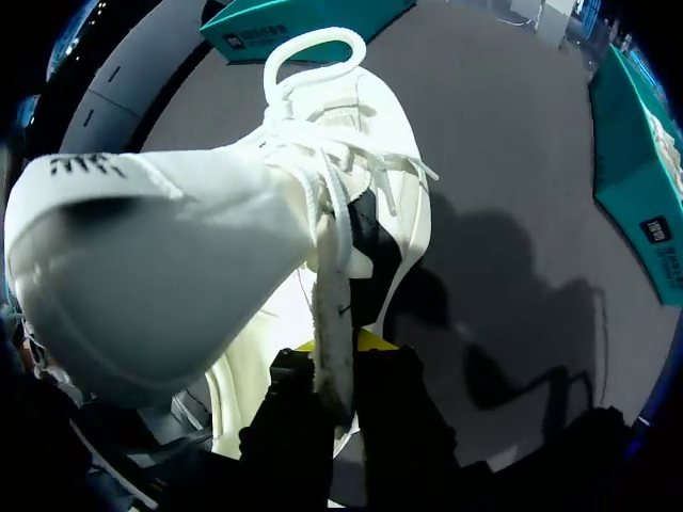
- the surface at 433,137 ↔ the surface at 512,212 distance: 12.1 centimetres
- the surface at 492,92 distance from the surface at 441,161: 14.9 centimetres
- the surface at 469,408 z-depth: 17.4 centimetres
